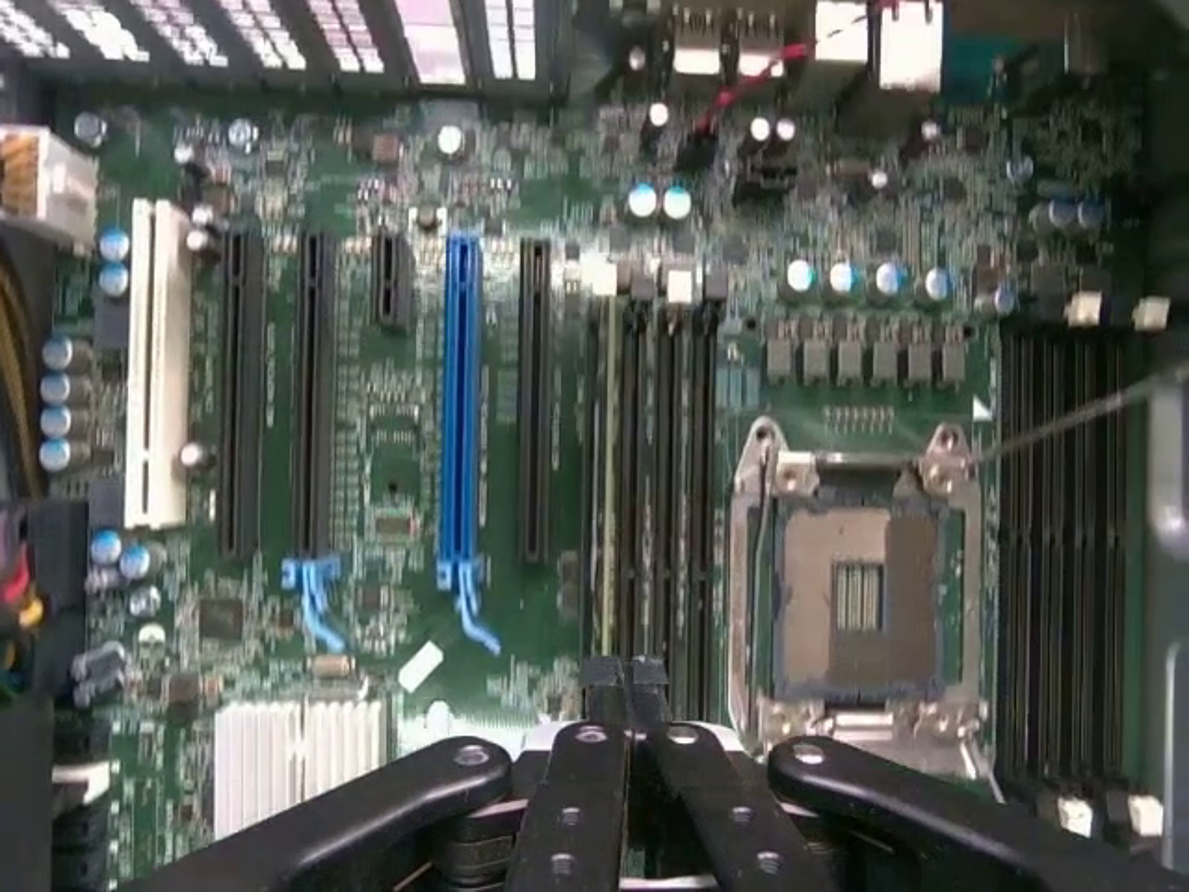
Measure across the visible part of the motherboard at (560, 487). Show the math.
Real span: about 27.1 cm
Edges: (54, 487), (998, 487)
Apparent span = 998 - 54 = 944 px
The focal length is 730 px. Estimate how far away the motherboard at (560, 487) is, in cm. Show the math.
Depth = focal length * real span / apparent span = 730 * 27.1 / 944 = 21.0 cm
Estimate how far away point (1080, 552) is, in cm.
21.6
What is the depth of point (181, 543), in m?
0.20
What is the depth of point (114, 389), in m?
0.20
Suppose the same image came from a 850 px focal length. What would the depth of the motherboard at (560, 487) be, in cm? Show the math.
Depth = focal length * real span / apparent span = 850 * 27.1 / 944 = 24.4 cm
